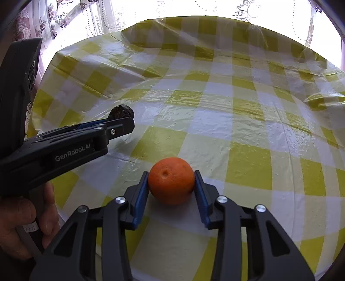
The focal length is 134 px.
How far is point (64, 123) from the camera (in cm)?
22.7
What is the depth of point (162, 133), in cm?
17.8
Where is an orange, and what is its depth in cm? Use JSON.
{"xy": [171, 180], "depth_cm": 9.7}
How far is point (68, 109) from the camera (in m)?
0.23
